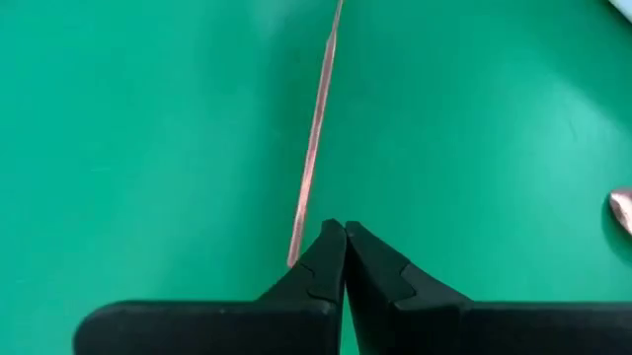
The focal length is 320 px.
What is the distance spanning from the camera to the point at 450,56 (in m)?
0.196

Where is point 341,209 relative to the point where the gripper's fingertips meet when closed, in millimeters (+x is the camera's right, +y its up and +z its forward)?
(1, 4, 55)

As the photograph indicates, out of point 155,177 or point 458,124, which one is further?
point 458,124

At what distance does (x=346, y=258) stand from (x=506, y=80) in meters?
0.182

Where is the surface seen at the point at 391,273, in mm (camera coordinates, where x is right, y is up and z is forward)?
(16, -20, 69)

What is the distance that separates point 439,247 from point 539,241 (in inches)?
2.46

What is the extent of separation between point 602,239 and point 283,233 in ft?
0.620

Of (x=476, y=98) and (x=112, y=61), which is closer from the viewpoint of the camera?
(x=112, y=61)

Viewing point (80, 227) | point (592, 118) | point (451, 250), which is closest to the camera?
point (80, 227)

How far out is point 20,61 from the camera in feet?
0.499

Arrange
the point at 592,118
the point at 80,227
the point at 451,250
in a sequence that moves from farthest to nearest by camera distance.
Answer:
the point at 592,118 > the point at 451,250 > the point at 80,227

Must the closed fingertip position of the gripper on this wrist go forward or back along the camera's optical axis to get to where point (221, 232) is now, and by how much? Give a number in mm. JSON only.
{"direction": "forward", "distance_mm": 43}

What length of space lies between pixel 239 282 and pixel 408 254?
0.282 ft

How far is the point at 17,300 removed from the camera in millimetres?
133

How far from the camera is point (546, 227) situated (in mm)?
183

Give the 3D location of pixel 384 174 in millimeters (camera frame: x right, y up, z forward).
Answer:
(36, 4, 173)

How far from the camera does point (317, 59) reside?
0.589ft

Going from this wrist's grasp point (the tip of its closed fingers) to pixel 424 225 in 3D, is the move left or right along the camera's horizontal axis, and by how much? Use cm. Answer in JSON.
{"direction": "right", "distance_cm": 4.6}

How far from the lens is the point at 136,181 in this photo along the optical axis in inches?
5.93

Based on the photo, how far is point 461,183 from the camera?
180mm

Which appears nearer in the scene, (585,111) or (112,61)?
(112,61)

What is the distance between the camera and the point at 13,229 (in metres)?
0.138

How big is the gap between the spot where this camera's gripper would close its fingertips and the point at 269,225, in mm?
59

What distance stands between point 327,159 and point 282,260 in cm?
5.7

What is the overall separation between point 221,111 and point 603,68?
0.252 m

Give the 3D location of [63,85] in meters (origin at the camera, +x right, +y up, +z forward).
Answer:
(-0.124, 0.046, 0.154)

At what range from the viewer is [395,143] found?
17.8 cm
